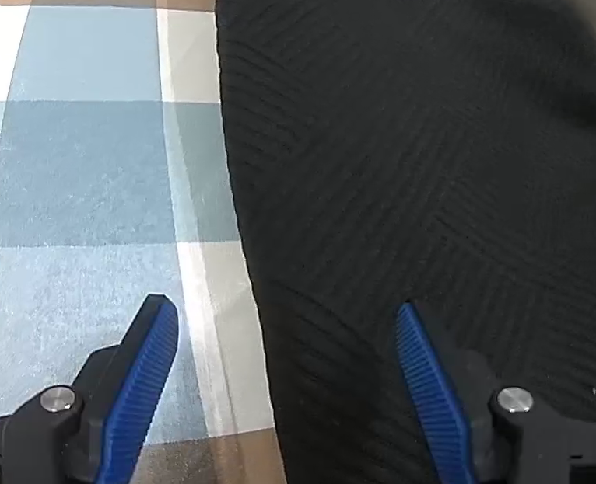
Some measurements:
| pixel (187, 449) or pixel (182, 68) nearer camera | pixel (187, 449) |
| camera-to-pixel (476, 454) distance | 2.8 inches |
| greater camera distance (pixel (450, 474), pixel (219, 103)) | pixel (219, 103) |
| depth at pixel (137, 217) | 6.6 inches |
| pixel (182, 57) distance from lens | 8.4 inches |
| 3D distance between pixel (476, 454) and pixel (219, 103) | 7.1 inches |
